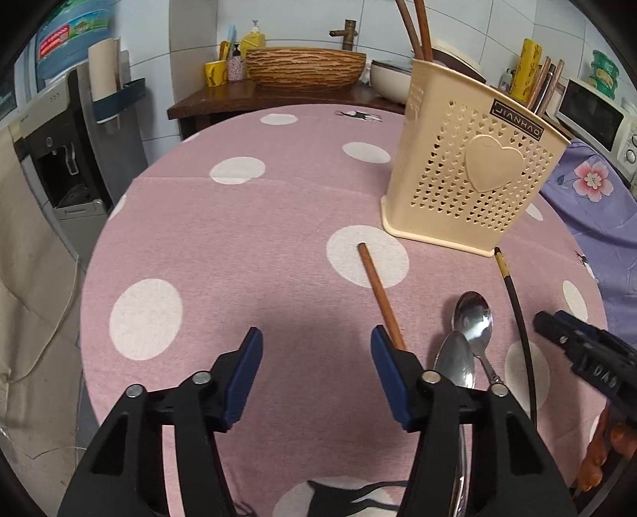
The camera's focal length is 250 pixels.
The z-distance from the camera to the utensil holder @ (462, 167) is 151 mm.
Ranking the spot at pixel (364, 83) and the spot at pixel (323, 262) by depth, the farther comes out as the spot at pixel (364, 83).
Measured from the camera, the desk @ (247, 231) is 209 mm away.
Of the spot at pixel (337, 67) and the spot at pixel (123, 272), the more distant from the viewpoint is the spot at pixel (337, 67).
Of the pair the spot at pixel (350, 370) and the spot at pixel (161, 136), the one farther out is the spot at pixel (161, 136).
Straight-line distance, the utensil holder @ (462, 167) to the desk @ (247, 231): 187 mm.
